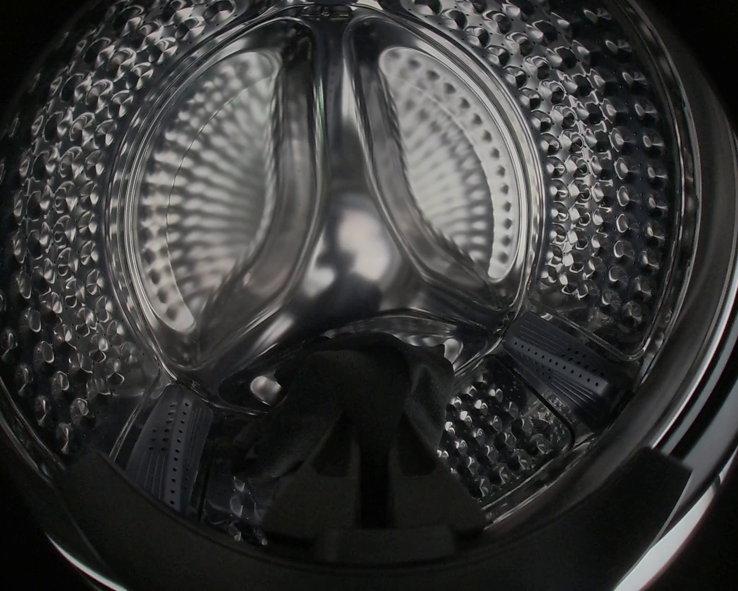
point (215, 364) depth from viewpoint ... 6.7 inches
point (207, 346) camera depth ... 6.6 inches
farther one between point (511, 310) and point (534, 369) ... point (511, 310)
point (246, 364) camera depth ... 6.8 inches
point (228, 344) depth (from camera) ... 6.6 inches
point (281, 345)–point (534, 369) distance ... 11.7 inches
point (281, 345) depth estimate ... 7.0 inches
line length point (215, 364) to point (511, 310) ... 14.8 inches
